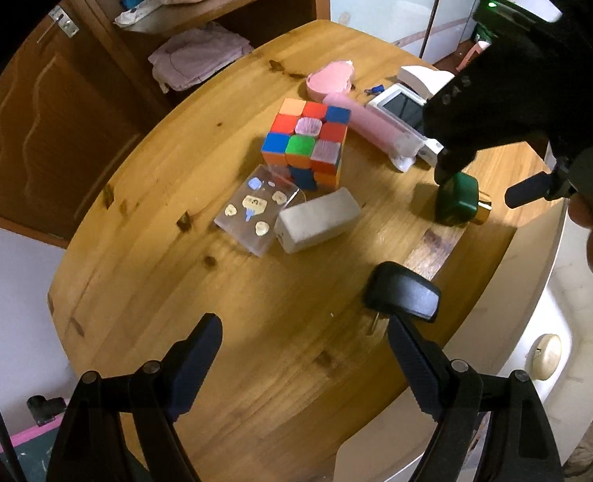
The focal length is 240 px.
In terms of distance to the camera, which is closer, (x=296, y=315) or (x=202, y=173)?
(x=296, y=315)

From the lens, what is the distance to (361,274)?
0.190 meters

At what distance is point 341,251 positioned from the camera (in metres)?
0.196

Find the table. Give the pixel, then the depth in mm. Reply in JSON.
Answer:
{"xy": [151, 287], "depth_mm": 207}

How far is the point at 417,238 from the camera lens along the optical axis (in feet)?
0.626

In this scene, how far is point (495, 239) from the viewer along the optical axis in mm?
181

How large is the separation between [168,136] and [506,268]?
38.6 centimetres

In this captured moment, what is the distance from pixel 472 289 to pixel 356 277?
0.365 feet

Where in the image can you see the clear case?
[256, 208]

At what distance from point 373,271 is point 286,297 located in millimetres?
72

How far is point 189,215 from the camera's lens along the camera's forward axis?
219mm

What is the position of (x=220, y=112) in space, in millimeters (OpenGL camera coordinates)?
(-89, 150, -247)

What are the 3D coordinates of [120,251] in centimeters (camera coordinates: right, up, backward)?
(-19.8, -0.9, -22.2)

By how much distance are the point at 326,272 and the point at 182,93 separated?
29.17 inches

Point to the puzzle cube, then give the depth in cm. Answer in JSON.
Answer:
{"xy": [305, 143], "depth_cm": 16.0}

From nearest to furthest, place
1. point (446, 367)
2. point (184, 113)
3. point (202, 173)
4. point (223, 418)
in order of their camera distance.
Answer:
point (446, 367)
point (223, 418)
point (202, 173)
point (184, 113)

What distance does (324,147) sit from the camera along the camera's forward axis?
158 mm

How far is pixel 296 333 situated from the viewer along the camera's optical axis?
7.27 inches

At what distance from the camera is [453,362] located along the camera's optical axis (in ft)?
0.213

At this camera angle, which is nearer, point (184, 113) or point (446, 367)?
point (446, 367)
